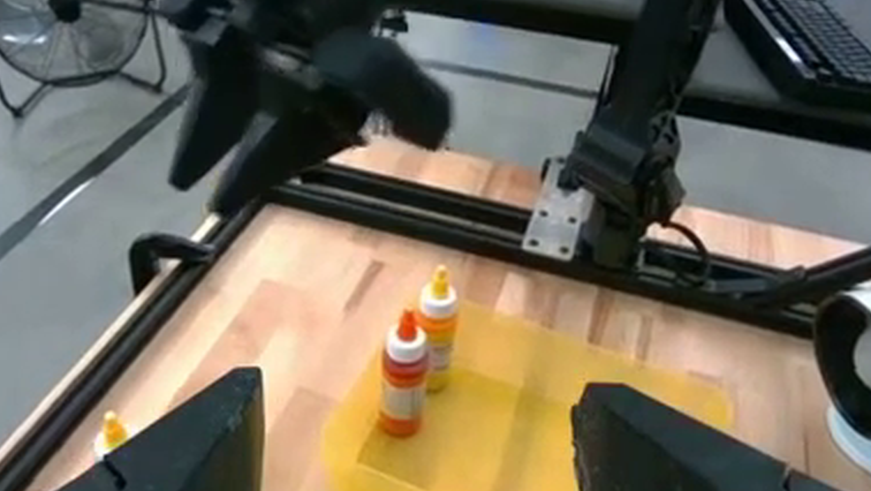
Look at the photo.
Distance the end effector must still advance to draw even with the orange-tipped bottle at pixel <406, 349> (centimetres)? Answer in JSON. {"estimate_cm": 38.3}
